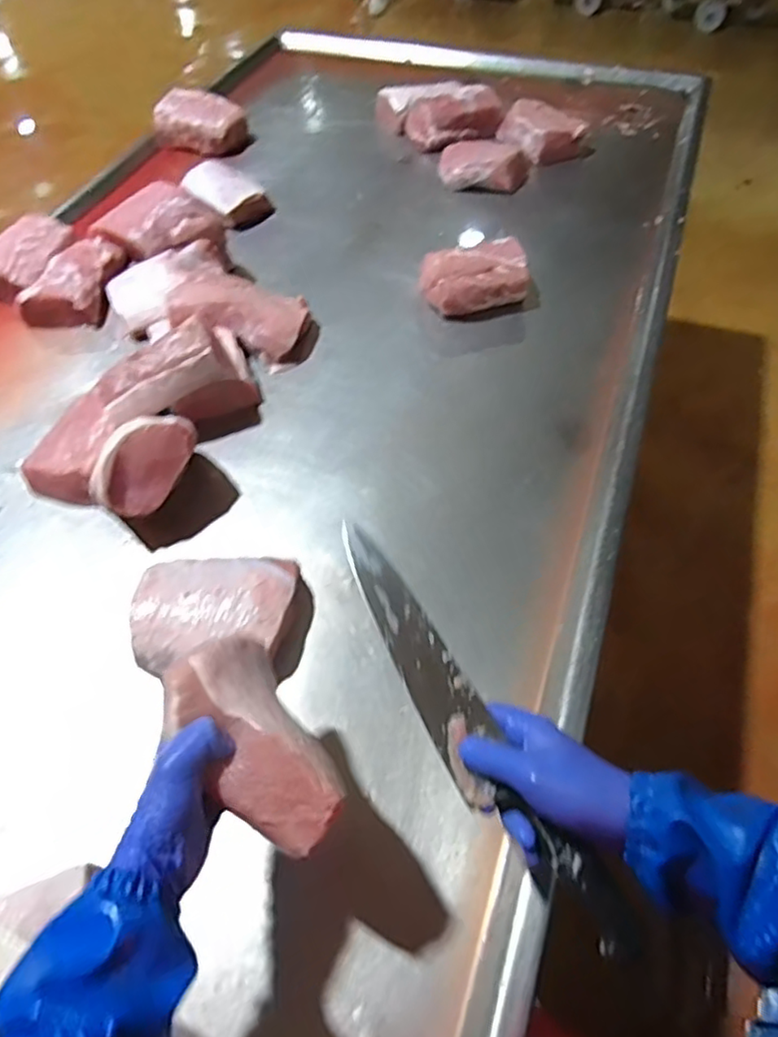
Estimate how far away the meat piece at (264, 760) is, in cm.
45.9
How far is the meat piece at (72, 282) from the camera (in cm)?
104.2
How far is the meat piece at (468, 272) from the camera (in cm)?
100.3
